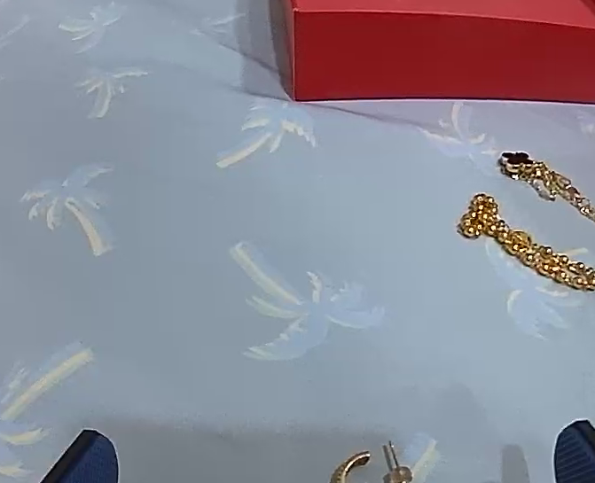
[request] Which sits closer to the camera, pixel column 569, row 318 or pixel column 488, row 419, in this frame?
[reply] Pixel column 488, row 419
[request] Which sits closer to the camera, pixel column 167, row 441 or pixel column 178, row 326, in this frame?
[reply] Pixel column 167, row 441
[request] Which sits closer to the camera, pixel column 174, row 385 or pixel column 510, row 264, in this frame?
[reply] Pixel column 174, row 385
[request] Give me the range from the camera to pixel column 364, row 189. [cm]
[reply] About 20.5 centimetres
